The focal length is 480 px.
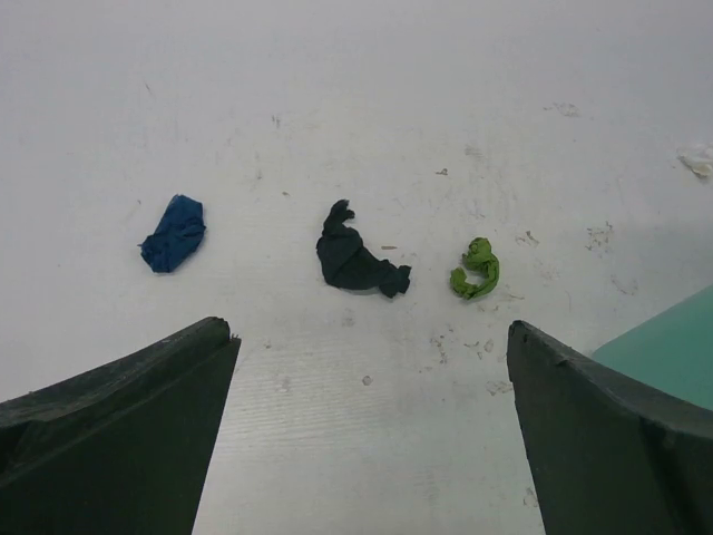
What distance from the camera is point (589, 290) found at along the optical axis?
399 mm

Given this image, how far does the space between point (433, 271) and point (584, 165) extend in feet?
0.636

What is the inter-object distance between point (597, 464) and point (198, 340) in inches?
3.66

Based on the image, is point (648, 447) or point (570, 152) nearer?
point (648, 447)

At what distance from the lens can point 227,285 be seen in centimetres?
37.4

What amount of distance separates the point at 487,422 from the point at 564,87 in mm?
353

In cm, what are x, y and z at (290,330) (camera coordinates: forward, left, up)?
(36.4, 4.9, -4.7)

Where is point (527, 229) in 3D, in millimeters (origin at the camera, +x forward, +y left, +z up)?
(417, -151, 34)

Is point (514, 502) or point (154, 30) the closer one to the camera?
point (514, 502)

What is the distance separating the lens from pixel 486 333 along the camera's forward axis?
0.376 metres

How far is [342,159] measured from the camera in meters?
0.429

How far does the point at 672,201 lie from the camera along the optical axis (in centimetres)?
44.3

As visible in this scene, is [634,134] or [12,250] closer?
[12,250]

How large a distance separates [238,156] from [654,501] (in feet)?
1.331

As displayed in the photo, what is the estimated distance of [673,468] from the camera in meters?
0.059

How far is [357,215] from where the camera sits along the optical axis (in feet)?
1.339

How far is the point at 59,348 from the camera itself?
1.136ft
